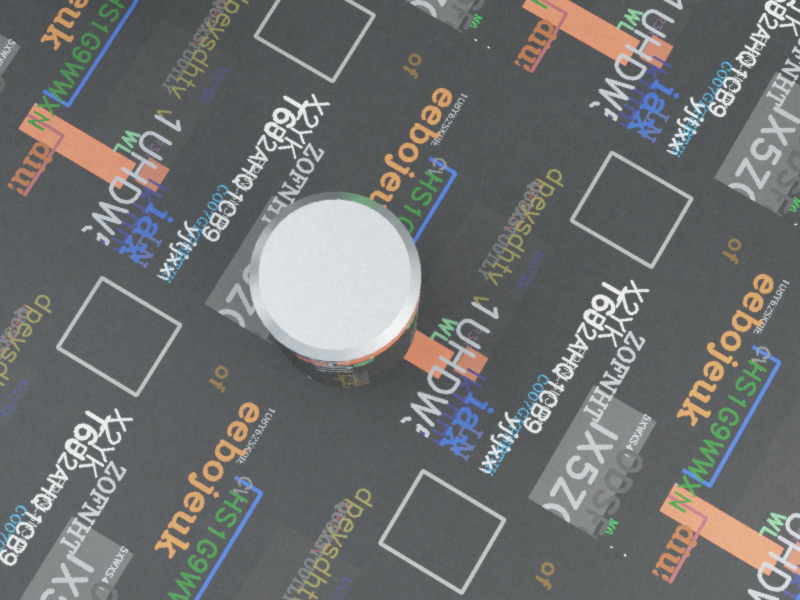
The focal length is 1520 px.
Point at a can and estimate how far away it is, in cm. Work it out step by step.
Location: (338, 287)
Opposite edges: (250, 289), (419, 289)
Size in pixels = 419 - 250 = 169 px
Physical size ~ 6.5 cm
Depth = focal length * physical size / size in pixels = 1520 * 6.5 / 169 = 58.5 cm
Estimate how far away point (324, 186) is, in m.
0.707
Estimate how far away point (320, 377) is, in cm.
65.6
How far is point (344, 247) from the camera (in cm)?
57.9
